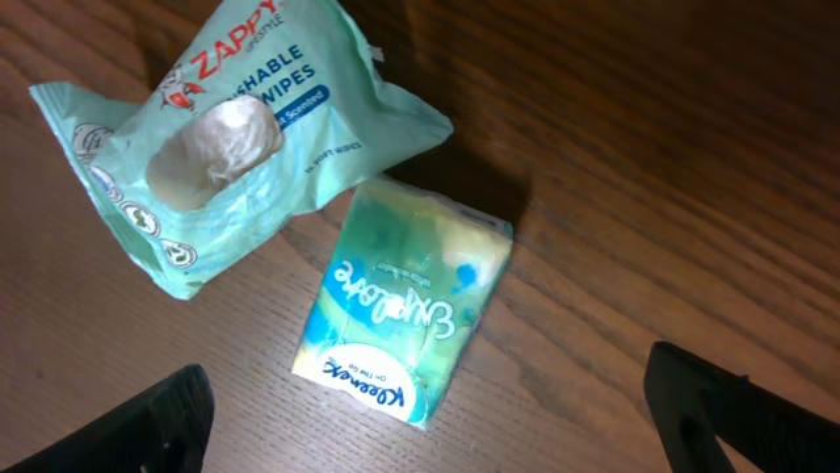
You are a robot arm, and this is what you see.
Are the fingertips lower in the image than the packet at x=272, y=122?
yes
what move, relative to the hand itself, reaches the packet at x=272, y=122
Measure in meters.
left: 0.041 meters / up: 0.050 meters / forward: 0.049 meters
